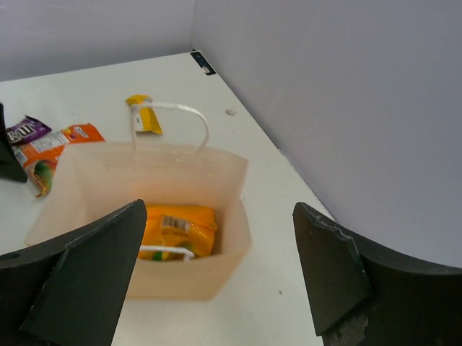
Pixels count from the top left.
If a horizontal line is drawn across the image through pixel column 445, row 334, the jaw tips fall above it.
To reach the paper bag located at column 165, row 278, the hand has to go left.
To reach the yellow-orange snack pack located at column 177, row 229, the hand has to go left.
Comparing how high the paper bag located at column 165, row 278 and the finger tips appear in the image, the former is lower.
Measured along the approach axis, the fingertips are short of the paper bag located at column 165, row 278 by 43 millimeters.
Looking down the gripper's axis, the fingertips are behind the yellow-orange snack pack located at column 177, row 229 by 120 millimeters.
